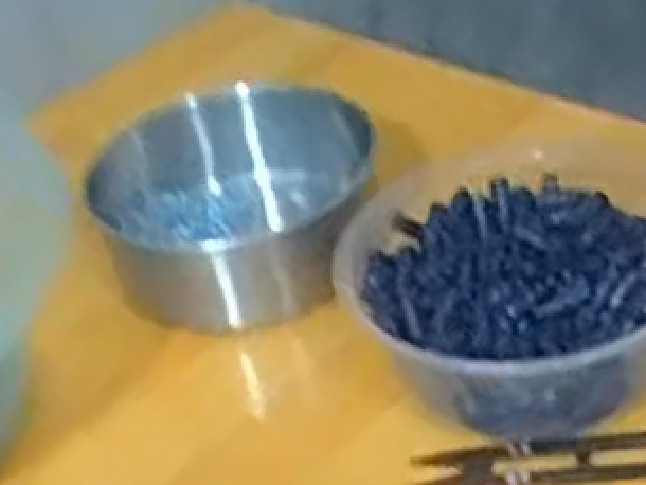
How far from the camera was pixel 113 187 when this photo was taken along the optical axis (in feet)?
2.049

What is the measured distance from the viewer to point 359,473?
534 millimetres

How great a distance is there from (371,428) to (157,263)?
0.114 metres

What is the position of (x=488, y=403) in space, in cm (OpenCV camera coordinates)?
(6.0, 5.8, 51.9)

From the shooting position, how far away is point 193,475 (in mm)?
551

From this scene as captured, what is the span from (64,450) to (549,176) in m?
0.223

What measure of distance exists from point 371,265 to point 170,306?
0.100 m

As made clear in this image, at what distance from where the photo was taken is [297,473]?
1.778ft

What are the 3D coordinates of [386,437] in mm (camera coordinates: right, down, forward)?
(24, 74, 546)

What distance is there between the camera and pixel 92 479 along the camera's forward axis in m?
0.563

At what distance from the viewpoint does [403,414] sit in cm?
55.0

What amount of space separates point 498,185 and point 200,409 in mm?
151

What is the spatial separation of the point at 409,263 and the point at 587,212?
7.3 cm

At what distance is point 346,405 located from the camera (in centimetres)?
56.8

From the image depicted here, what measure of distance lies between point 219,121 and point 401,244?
12.5cm

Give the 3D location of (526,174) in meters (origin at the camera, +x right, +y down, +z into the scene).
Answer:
(0.081, -0.027, 0.573)

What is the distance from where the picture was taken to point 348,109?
2.084 ft

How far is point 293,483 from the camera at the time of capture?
537 mm
